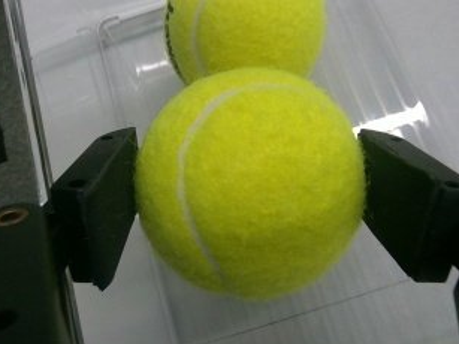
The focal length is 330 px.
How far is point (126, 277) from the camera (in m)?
0.150
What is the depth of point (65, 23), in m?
0.189
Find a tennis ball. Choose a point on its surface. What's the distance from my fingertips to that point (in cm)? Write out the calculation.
Where the fingertips would meet: pixel (239, 165), depth ≈ 10.8 cm
Tennis ball: pixel (250, 171), depth ≈ 8.0 cm
Ahead = object depth − fingertip depth = 8.0 − 10.8 = -2.8 cm
Right of the fingertips ≈ 0.1 cm
Down from the fingertips ≈ 0.3 cm
Straight-line distance = √(ahead² + right² + down²) = √((-2.8)² + 0.1² + 0.3²) = 2.8 cm
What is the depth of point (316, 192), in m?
0.083
